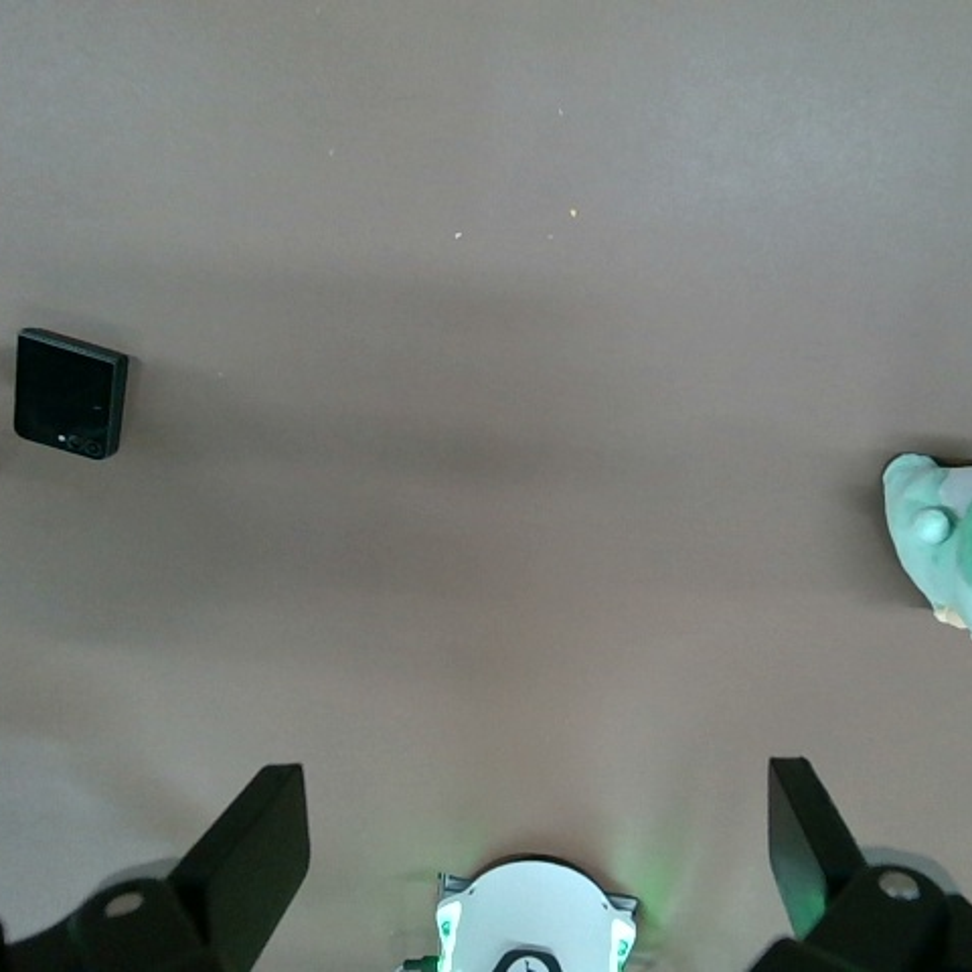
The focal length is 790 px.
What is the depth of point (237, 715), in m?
0.680
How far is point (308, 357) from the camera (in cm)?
56.9
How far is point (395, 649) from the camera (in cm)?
65.1
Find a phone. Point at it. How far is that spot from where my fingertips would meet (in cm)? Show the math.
Where the fingertips would meet: pixel (538, 774), depth ≈ 16.4 cm
Phone: pixel (69, 395), depth ≈ 56.9 cm
Forward = object depth − fingertip depth = 56.9 − 16.4 = 40.5 cm
Right of the fingertips ≈ -37.0 cm
Down from the fingertips ≈ -12.8 cm
Straight-line distance = √(forward² + right² + down²) = √(40.5² + (-37.0)² + (-12.8)²) = 56.3 cm
